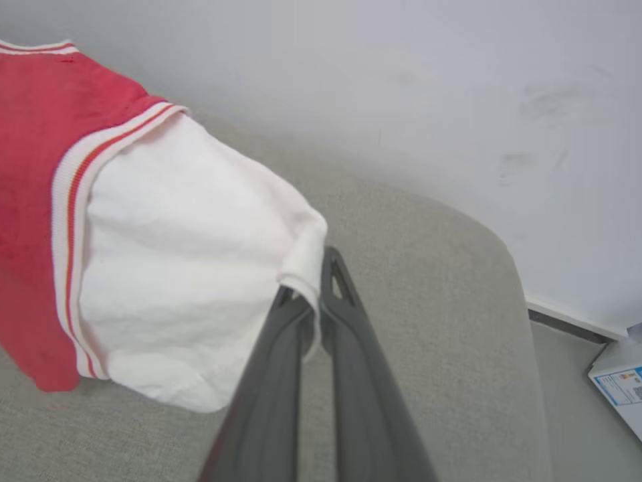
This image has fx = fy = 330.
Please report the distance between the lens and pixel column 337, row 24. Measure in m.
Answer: 0.410 meters
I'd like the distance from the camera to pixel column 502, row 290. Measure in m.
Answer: 0.369 meters
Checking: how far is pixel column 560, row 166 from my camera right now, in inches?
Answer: 19.1 inches
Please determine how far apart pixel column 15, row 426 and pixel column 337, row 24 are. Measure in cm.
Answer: 49.6 centimeters
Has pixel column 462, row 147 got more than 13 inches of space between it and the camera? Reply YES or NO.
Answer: YES
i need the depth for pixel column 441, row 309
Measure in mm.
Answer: 318 millimeters
